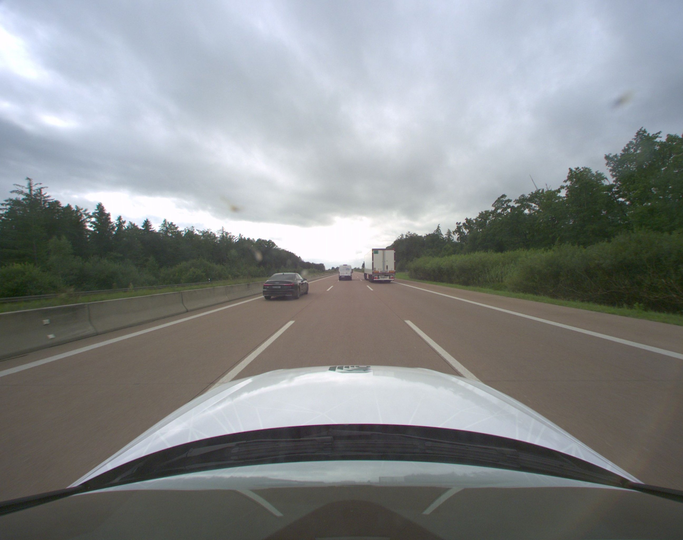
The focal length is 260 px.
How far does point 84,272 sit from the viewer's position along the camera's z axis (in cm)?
4043

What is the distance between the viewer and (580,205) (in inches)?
1601

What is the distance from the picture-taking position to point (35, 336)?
5.25 meters

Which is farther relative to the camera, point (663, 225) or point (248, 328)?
point (663, 225)

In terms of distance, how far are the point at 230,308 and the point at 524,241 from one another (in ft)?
185

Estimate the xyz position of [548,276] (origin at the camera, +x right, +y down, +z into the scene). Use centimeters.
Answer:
(1276, 53, 1612)

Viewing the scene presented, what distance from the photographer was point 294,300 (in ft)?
43.5

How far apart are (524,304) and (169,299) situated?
45.5 ft

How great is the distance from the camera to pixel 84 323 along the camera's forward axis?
20.5 feet

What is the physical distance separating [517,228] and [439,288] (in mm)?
37720

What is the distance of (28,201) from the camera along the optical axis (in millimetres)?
57700

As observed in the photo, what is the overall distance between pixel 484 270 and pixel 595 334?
21043 millimetres

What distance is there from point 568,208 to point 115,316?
55.4 m

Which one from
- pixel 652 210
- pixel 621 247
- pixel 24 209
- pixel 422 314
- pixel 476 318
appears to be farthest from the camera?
pixel 24 209

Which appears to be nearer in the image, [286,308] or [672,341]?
[672,341]

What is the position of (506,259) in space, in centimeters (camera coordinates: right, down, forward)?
(1575, -92, 2514)

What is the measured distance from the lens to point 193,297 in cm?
1067

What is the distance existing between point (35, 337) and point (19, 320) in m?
0.44

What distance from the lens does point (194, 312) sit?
9.66 metres

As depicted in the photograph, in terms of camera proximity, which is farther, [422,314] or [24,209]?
[24,209]

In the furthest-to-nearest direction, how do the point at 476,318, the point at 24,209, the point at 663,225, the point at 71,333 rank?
1. the point at 24,209
2. the point at 663,225
3. the point at 476,318
4. the point at 71,333

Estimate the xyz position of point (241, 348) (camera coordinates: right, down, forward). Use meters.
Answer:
(-2.09, 1.58, 5.11)

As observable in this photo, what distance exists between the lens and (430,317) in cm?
807
